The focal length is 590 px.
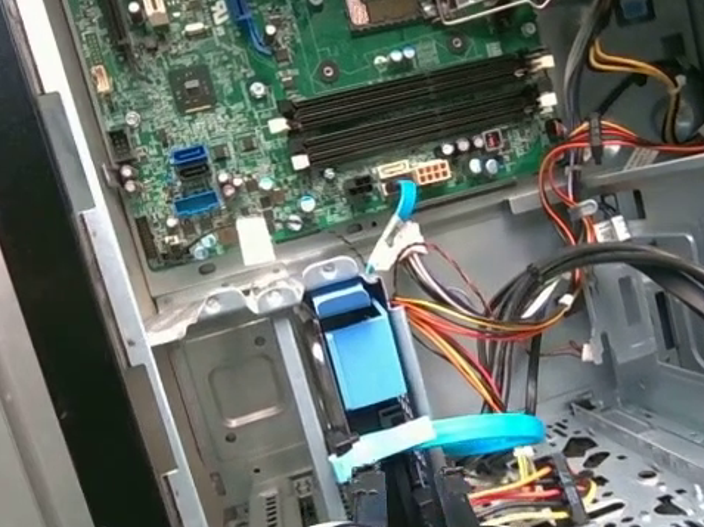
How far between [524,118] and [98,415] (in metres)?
0.28

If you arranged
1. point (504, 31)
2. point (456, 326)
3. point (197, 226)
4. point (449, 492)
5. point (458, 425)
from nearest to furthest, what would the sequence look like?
point (449, 492) < point (458, 425) < point (456, 326) < point (197, 226) < point (504, 31)

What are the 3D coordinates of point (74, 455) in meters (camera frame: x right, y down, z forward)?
(-0.075, 0.052, 0.157)

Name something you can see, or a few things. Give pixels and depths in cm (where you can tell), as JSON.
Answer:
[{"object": "disk", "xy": [362, 352], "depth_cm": 18.6}, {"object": "blue cable", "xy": [459, 436]}]

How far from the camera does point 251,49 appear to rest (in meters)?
0.32

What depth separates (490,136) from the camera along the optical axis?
335 mm

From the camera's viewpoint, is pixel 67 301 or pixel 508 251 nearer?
pixel 67 301

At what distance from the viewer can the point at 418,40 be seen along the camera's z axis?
33.3 cm

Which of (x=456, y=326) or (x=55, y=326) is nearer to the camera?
(x=55, y=326)

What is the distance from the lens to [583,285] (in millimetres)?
307

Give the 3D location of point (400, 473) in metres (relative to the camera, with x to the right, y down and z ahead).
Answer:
(0.016, 0.070, 0.192)

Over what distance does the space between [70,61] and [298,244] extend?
0.15 metres

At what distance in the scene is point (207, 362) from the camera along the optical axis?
1.093 feet

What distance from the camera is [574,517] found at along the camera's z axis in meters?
0.19

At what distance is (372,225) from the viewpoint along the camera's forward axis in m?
0.34

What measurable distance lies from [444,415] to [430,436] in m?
0.18

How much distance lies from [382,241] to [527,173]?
0.12 m

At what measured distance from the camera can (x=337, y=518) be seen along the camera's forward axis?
189 mm
